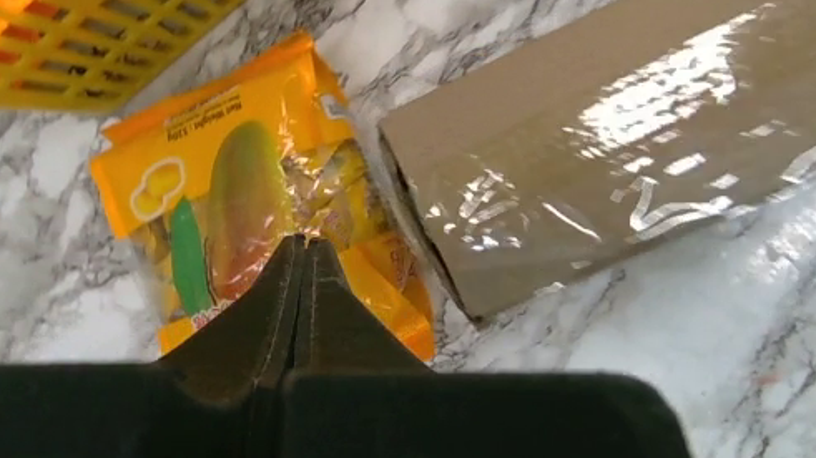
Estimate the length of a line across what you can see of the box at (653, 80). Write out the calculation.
Actual span ≈ 5.9 cm
Endpoints: (614, 2), (720, 214)
Span in pixels = √((720 − 614)² + (214 − 2)²) = 237 px
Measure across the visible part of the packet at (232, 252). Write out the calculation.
Actual span ≈ 11.6 cm
Endpoints: (156, 286), (374, 191)
Span in pixels = √((374 − 156)² + (286 − 191)²) = 238 px
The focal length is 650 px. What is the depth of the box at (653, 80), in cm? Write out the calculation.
Depth = focal length × actual span / span in pixels = 650 × 5.9 / 237 = 16.2 cm
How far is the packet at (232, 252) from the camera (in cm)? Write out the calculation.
Depth = focal length × actual span / span in pixels = 650 × 11.6 / 238 = 31.7 cm
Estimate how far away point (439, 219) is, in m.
0.172
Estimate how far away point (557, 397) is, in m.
0.033
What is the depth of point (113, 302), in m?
0.401
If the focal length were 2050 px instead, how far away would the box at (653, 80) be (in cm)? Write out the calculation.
Depth = focal length × actual span / span in pixels = 2050 × 5.9 / 237 = 51.0 cm
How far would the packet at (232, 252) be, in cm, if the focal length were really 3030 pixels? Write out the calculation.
Depth = focal length × actual span / span in pixels = 3030 × 11.6 / 238 = 147.7 cm
